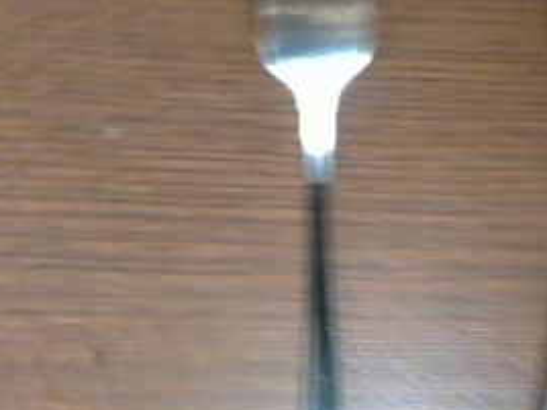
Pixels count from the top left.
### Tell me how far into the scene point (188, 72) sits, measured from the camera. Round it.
It's about 17cm away.

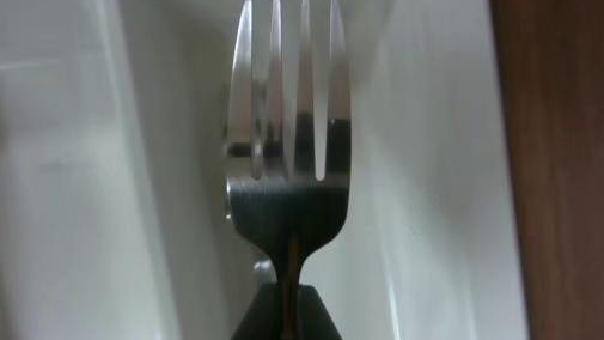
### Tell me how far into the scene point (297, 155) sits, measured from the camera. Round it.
It's about 9cm away.

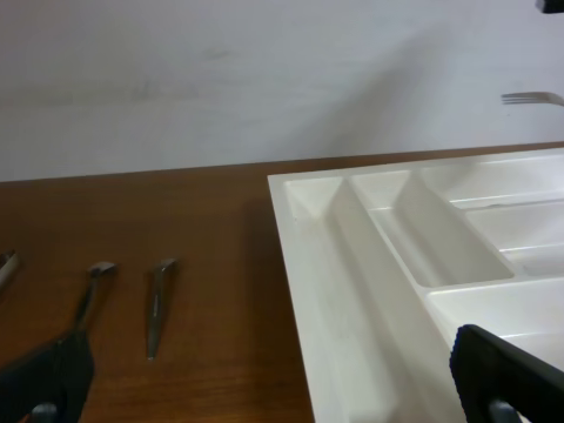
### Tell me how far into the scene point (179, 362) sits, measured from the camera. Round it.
It's about 29cm away.

